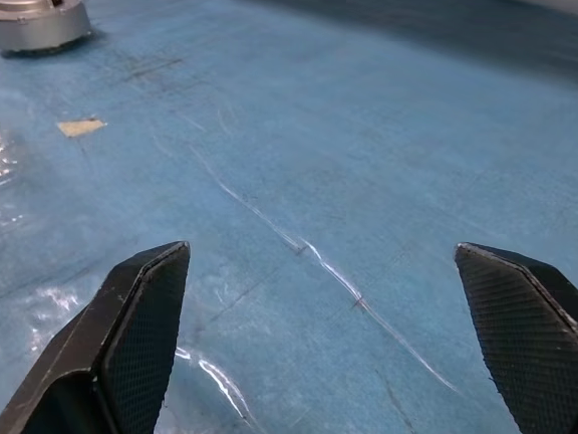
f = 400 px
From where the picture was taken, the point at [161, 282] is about 3.2 inches away.
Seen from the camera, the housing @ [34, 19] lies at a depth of 13.2 inches.
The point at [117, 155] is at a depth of 9.4 inches.
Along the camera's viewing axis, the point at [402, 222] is 7.7 inches out.
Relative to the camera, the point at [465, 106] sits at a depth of 10.9 inches.
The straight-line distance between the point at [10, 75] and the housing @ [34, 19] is 2.1 inches.
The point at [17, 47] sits 13.6 inches from the camera.
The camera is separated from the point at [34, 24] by 13.3 inches.
